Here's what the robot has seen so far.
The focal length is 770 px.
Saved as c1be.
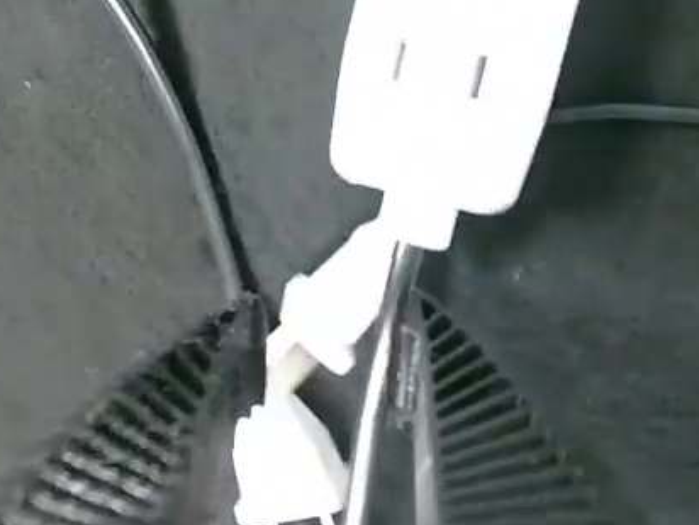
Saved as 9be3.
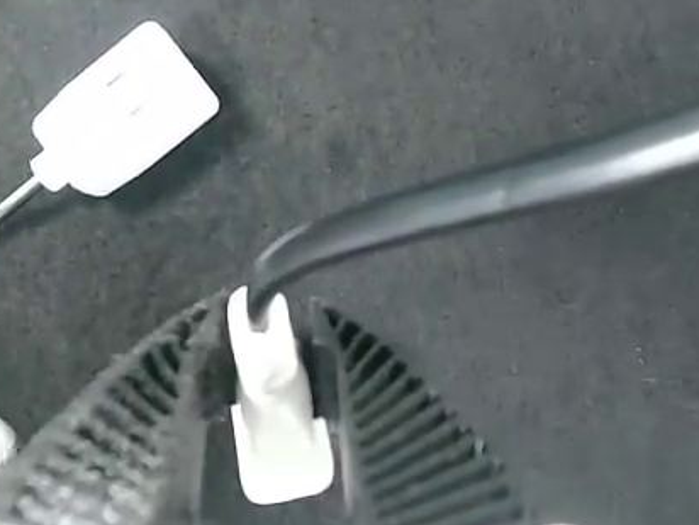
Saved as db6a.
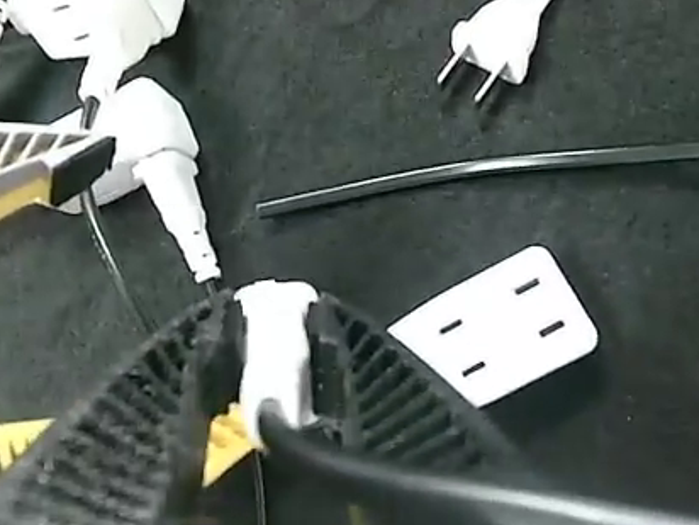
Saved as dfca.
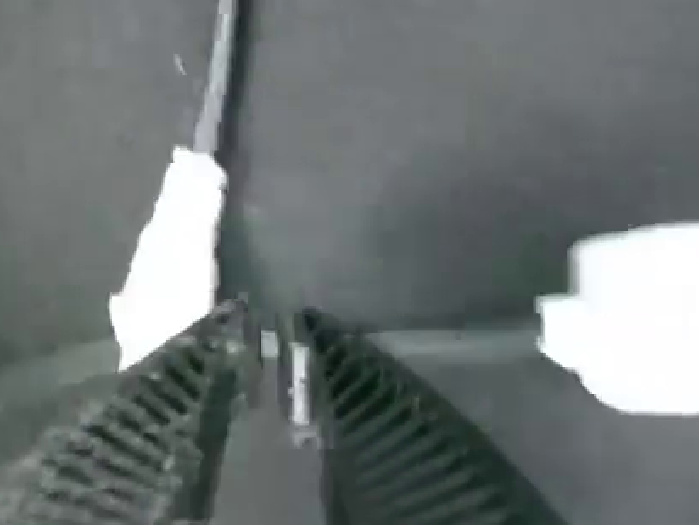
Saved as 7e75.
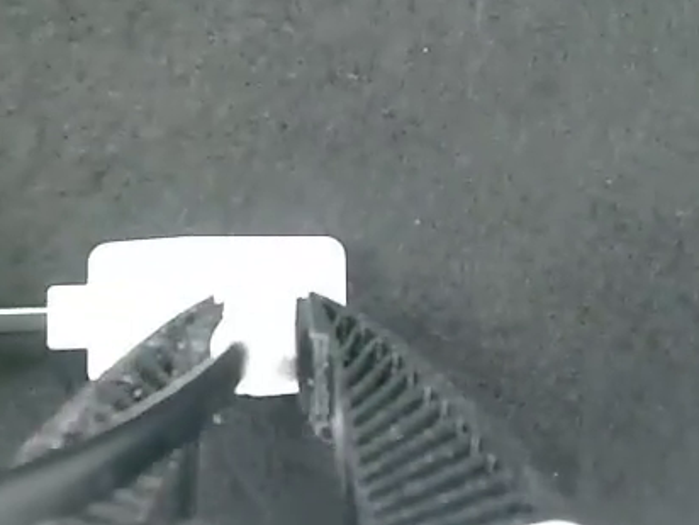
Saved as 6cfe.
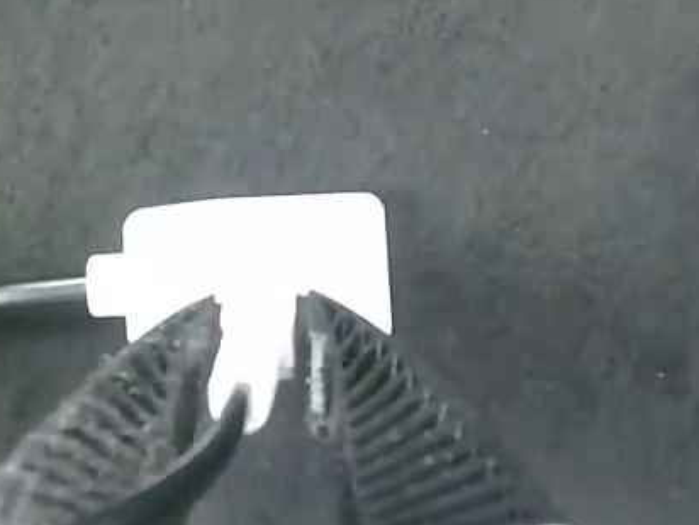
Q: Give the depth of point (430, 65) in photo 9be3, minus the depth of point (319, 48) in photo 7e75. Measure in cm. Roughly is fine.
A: 6 cm
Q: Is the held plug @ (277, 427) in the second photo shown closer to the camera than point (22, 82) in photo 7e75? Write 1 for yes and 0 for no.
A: 1
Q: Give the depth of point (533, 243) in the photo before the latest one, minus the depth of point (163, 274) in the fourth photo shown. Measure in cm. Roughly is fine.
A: 3 cm
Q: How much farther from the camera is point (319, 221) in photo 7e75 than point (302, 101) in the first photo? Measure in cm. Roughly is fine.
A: 3 cm
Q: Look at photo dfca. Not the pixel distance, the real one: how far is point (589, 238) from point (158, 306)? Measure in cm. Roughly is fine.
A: 8 cm
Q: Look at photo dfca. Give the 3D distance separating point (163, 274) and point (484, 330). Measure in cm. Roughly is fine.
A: 6 cm
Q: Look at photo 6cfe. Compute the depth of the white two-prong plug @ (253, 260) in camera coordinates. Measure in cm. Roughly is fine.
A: 14 cm
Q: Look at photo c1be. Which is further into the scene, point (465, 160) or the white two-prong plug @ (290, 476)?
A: The white two-prong plug @ (290, 476)
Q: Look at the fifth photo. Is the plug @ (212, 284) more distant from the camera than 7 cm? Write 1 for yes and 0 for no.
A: 1
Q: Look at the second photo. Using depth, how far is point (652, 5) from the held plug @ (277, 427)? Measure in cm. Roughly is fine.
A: 17 cm
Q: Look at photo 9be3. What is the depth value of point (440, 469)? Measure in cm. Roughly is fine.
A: 9 cm
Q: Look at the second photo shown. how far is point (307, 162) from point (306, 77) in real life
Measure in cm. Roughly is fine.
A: 3 cm
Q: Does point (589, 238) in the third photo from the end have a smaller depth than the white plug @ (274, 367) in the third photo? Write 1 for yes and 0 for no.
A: 0
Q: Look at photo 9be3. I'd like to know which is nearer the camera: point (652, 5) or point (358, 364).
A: Point (358, 364)
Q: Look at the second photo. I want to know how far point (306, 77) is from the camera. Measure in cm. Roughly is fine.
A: 23 cm
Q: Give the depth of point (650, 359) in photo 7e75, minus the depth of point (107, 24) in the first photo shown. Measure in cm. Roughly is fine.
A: 4 cm
